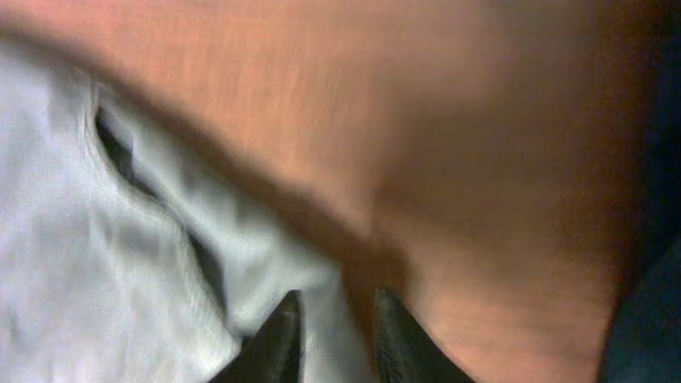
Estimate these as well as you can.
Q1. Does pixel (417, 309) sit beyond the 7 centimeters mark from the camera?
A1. Yes.

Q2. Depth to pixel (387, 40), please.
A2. 14.9 centimeters.

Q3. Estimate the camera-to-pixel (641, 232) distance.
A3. 13.5 centimeters.

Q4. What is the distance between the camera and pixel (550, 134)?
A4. 14.0 centimeters.

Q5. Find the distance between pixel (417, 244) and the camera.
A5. 14.5 centimeters.

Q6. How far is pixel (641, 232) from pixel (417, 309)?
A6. 9.3 centimeters.

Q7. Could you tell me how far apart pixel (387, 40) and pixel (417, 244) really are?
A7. 8.8 centimeters.

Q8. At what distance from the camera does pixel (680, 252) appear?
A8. 12.5 centimeters.

